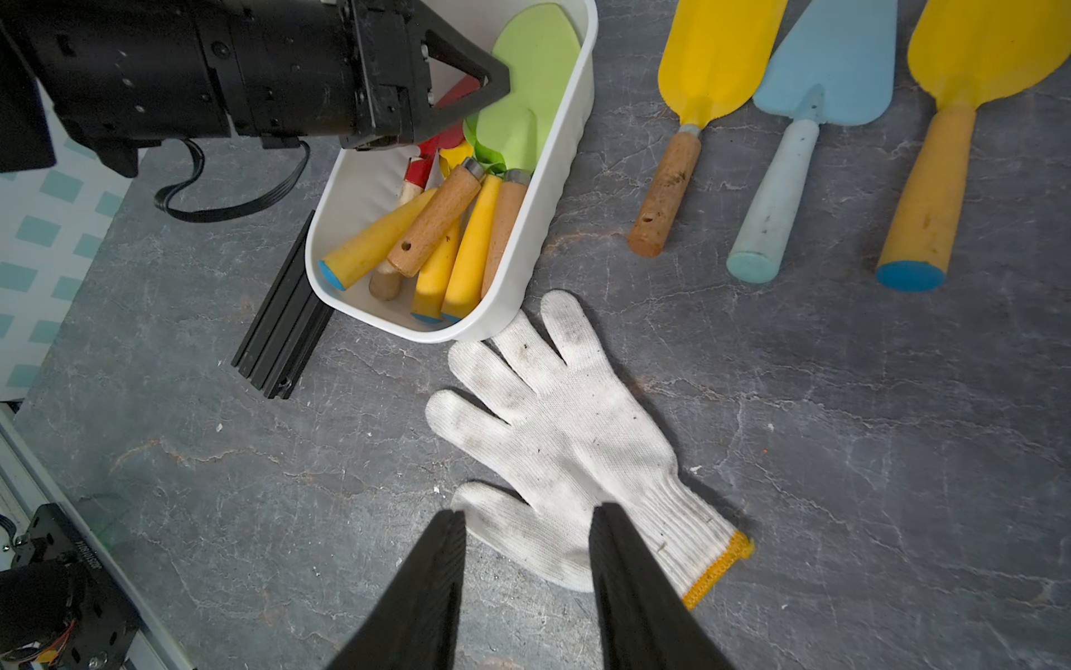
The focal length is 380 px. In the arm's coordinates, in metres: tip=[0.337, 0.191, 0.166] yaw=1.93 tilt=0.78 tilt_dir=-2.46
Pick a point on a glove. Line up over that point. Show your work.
Glove: at (574, 443)
Going straight down, the gripper lands at: (600, 478)
Error right in the picture ≈ -0.016 m
Error up in the picture ≈ 0.019 m
Picture right, in the arm's axes = (cos(yaw), sin(yaw)) = (cos(1.93), sin(1.93)) = (-0.352, 0.936)
Picture up, in the arm's axes = (-sin(yaw), cos(yaw)) = (-0.936, -0.352)
Move = error right × picture right + error up × picture up = -0.016 × (-0.352, 0.936) + 0.019 × (-0.936, -0.352) = (-0.012, -0.022) m
Goal = tip + move = (0.337, 0.191) + (-0.012, -0.022) = (0.325, 0.169) m
Length of the move = √((-0.012)² + (-0.022)²) = 0.025 m
Lined up before the move (within 0.02 m)? 0.025 ≥ 0.02, so no
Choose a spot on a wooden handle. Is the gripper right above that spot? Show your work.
Wooden handle: at (660, 207)
Going straight down, the gripper lands at: (600, 478)
Error right in the picture ≈ 0.047 m
Error up in the picture ≈ 0.150 m
Picture right, in the arm's axes = (cos(yaw), sin(yaw)) = (cos(1.93), sin(1.93)) = (-0.352, 0.936)
Picture up, in the arm's axes = (-sin(yaw), cos(yaw)) = (-0.936, -0.352)
Move = error right × picture right + error up × picture up = 0.047 × (-0.352, 0.936) + 0.150 × (-0.936, -0.352) = (-0.157, -0.009) m
Goal = tip + move = (0.337, 0.191) + (-0.157, -0.009) = (0.180, 0.182) m
Length of the move = √((-0.157)² + (-0.009)²) = 0.157 m
Lined up (within 0.02 m)? 0.157 ≥ 0.02, so no
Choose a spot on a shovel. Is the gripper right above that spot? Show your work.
Shovel: at (827, 82)
Going straight down, the gripper lands at: (600, 478)
Error right in the picture ≈ 0.154 m
Error up in the picture ≈ 0.225 m
Picture right, in the arm's axes = (cos(yaw), sin(yaw)) = (cos(1.93), sin(1.93)) = (-0.352, 0.936)
Picture up, in the arm's axes = (-sin(yaw), cos(yaw)) = (-0.936, -0.352)
Move = error right × picture right + error up × picture up = 0.154 × (-0.352, 0.936) + 0.225 × (-0.936, -0.352) = (-0.265, 0.065) m
Goal = tip + move = (0.337, 0.191) + (-0.265, 0.065) = (0.072, 0.256) m
Length of the move = √((-0.265)² + 0.065²) = 0.273 m
Lined up (within 0.02 m)? 0.273 ≥ 0.02, so no
